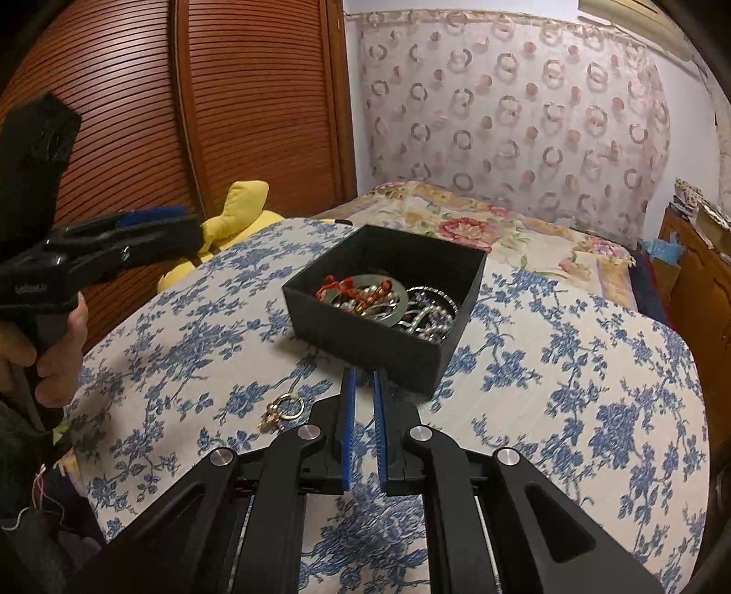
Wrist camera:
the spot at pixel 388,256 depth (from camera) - 29 cm.
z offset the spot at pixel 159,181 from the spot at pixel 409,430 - 53 cm.
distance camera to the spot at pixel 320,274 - 24 cm.
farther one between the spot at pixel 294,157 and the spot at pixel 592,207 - The spot at pixel 592,207.
